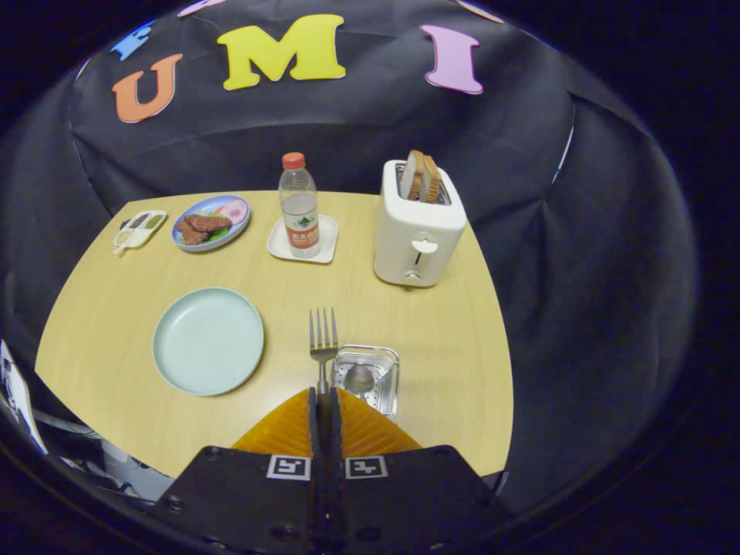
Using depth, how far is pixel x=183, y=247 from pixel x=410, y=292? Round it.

~48 cm.

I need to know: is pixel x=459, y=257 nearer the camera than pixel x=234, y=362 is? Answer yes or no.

No.

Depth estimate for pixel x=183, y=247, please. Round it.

~42 cm.

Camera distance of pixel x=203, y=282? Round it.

~40 cm.

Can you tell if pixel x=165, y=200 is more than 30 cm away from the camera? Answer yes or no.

Yes.

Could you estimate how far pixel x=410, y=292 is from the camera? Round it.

~44 cm.

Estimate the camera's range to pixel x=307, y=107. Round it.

~49 cm.

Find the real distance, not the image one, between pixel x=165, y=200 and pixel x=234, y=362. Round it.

~70 cm.

